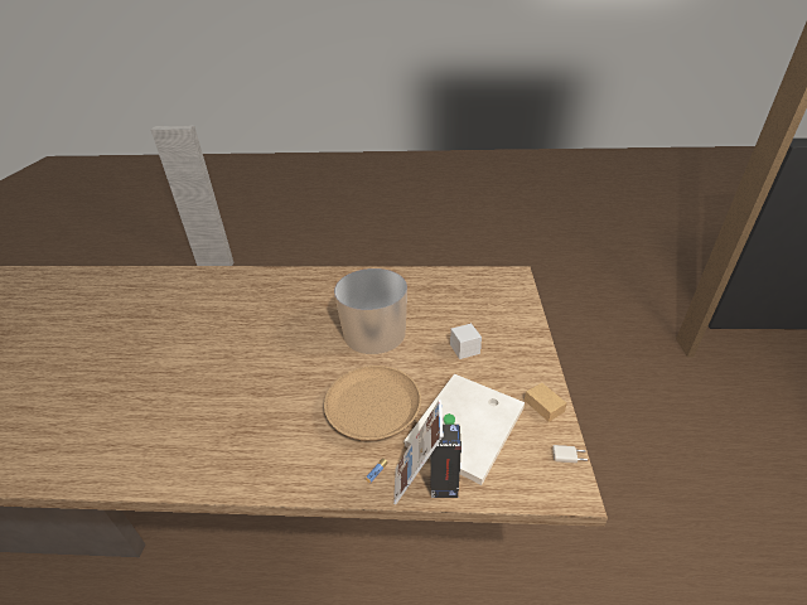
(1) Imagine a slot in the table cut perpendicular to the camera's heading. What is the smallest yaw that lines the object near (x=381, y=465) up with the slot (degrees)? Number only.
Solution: 54
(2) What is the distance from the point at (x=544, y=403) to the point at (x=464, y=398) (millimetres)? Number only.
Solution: 162
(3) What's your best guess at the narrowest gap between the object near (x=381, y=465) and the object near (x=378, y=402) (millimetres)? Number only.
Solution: 37
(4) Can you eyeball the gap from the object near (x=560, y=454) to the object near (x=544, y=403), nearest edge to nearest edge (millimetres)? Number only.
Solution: 64
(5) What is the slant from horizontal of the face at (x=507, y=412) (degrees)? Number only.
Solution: 0
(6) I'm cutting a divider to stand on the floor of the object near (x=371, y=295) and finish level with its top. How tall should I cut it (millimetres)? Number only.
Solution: 138
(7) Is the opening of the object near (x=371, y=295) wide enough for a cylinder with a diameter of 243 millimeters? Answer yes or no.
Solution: no
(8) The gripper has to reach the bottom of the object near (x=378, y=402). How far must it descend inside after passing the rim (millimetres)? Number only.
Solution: 19
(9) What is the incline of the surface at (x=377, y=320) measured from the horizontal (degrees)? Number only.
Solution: 87
